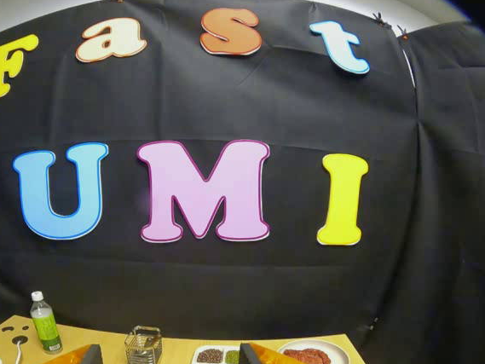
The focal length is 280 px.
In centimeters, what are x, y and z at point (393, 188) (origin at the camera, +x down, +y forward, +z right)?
(-0.4, 81.2, 49.0)

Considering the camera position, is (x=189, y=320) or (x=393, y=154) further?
(x=393, y=154)

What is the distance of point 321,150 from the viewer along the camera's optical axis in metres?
0.779

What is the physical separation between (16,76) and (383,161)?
125.3 centimetres

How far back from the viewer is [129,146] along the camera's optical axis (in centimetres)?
71.2

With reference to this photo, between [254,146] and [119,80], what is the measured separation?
17.57 inches

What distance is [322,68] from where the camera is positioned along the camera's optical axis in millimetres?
803

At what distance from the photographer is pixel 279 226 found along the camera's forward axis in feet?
2.460

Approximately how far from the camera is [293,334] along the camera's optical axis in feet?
2.433

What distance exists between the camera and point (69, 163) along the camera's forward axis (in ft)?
2.256

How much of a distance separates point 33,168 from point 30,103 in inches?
10.25

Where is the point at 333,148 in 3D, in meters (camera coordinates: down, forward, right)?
(-0.122, 0.786, 0.268)

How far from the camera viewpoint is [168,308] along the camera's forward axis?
699 mm

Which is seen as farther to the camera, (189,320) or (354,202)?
(354,202)

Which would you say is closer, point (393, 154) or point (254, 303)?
point (254, 303)

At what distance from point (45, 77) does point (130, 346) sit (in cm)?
95.6

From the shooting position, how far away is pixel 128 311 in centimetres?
68.2
